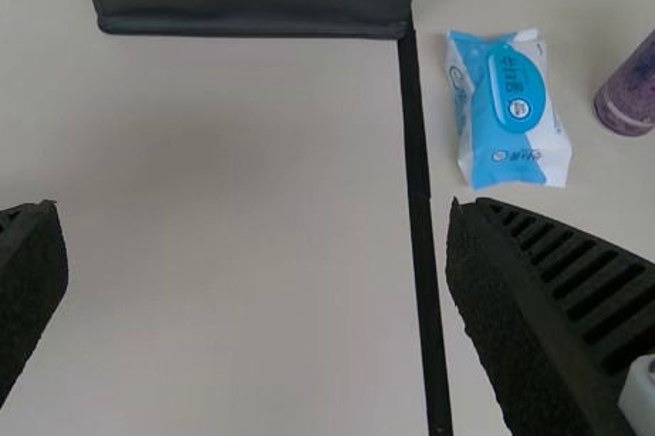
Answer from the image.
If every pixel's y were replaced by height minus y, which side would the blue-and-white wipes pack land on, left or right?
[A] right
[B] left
A
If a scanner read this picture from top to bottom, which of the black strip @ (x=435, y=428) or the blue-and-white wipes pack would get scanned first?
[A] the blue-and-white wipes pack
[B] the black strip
A
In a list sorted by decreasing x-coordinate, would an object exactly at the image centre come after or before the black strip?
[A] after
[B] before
A
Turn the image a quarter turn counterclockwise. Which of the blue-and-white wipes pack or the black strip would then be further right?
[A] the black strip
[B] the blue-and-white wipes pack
A
